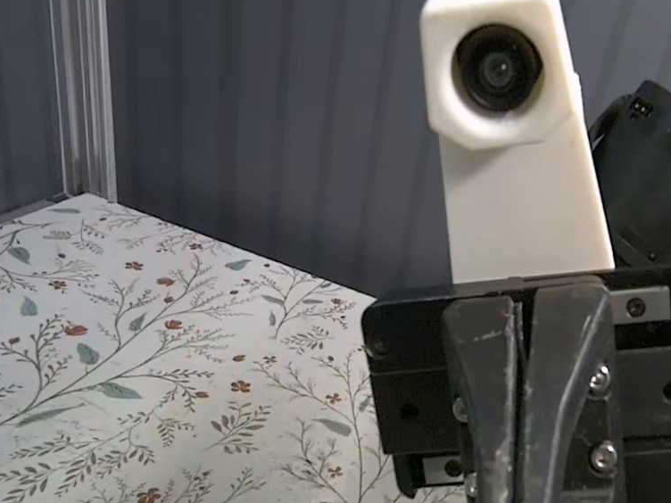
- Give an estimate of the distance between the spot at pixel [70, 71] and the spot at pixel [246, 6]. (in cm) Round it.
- It comes to 22 cm.
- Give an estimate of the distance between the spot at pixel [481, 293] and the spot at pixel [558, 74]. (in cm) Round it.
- It comes to 6 cm.
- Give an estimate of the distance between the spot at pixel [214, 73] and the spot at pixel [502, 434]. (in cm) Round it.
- It comes to 72 cm.
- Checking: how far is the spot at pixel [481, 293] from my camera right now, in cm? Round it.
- It's 17 cm away.
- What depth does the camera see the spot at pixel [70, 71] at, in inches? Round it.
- 33 in from the camera.
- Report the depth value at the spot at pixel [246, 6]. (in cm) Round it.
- It's 74 cm away.
